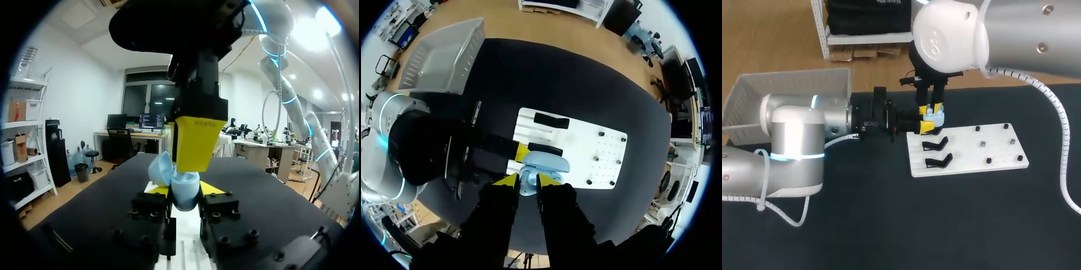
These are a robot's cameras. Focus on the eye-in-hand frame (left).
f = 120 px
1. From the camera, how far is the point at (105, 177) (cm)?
approximately 32.3 centimetres
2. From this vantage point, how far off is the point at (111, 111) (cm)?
approximately 260.2 centimetres
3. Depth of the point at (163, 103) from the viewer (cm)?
approximately 287.0 centimetres
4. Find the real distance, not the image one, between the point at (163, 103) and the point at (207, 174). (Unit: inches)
approximately 106.3 inches
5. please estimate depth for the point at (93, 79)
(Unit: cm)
approximately 175.1 centimetres
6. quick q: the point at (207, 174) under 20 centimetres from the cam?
no
